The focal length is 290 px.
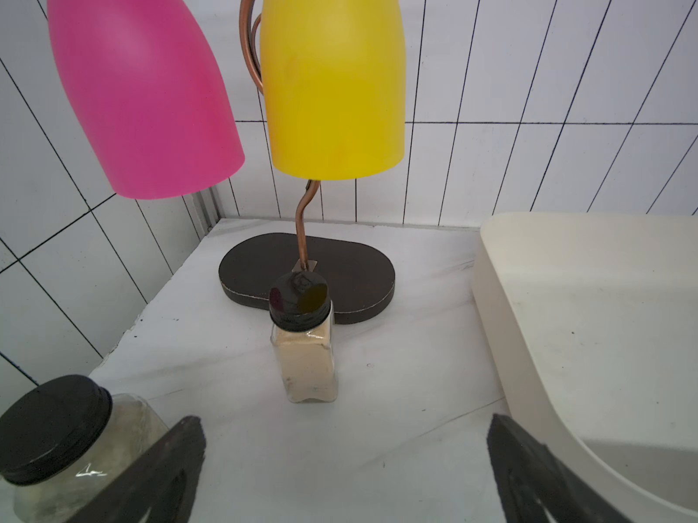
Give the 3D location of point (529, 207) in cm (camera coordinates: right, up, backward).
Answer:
(26.5, 7.4, -44.4)

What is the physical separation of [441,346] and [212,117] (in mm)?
255

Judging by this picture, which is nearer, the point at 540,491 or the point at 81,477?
the point at 540,491

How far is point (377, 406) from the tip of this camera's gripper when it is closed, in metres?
0.163

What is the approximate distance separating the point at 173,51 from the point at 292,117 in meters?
0.062

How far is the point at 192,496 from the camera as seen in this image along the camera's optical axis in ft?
0.289

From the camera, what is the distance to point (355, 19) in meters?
0.125

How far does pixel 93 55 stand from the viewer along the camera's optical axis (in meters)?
0.123

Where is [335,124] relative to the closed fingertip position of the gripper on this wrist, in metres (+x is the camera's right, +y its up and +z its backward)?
(-0.003, 0.111, -0.045)

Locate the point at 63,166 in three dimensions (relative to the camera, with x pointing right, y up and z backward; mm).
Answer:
(-291, 91, -288)

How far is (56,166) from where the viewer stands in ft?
0.923

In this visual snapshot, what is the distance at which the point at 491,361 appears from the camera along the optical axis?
270mm

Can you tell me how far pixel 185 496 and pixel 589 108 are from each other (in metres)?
0.496

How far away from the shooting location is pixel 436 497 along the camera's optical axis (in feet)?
0.652

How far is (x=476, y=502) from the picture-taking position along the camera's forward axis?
0.645 feet

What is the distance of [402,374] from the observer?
0.865 feet

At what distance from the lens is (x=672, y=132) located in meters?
0.369

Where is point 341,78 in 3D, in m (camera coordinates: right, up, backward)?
(-0.003, 0.076, -0.131)

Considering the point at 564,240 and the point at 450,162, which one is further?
the point at 450,162

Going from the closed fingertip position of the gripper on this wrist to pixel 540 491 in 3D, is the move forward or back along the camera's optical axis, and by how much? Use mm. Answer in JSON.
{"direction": "back", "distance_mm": 24}

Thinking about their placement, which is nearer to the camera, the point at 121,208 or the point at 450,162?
the point at 121,208

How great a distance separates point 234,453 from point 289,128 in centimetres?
21.6

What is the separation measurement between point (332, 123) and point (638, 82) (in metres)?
0.412

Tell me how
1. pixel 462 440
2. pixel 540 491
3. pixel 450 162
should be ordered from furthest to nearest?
pixel 450 162
pixel 462 440
pixel 540 491

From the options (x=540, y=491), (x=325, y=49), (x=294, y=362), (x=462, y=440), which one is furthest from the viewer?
(x=462, y=440)

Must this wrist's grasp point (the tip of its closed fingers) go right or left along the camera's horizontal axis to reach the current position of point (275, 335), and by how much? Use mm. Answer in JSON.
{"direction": "left", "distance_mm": 45}

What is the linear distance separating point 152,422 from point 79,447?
41mm
